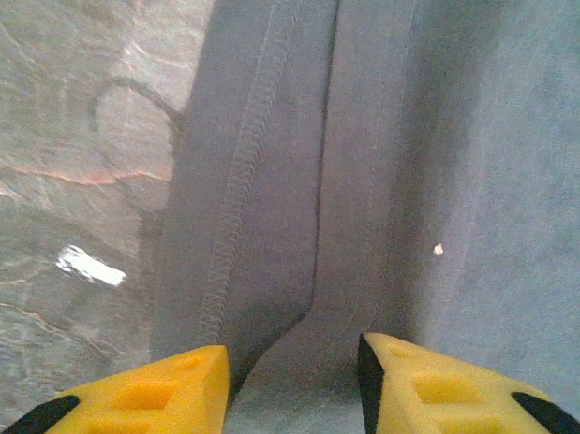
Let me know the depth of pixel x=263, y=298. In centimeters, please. 11.4cm
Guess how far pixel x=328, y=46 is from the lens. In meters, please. 0.103m
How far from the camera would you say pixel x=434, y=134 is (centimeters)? 11.3cm
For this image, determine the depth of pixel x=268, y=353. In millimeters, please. 114mm
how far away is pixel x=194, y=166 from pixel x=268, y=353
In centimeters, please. 6.1cm
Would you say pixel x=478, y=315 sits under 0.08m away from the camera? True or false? False
